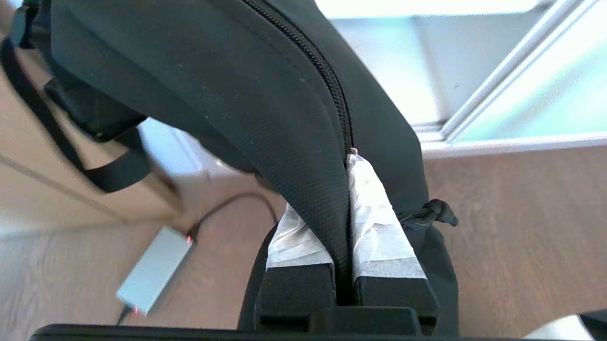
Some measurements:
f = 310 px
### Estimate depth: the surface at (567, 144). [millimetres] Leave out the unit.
1124

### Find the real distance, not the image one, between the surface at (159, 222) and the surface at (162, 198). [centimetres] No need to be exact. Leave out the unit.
20

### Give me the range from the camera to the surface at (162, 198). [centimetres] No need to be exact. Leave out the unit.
80

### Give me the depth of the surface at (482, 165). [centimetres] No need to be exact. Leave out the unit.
110

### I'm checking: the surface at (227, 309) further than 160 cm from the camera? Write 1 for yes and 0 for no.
0

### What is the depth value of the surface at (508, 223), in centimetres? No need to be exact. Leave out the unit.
103

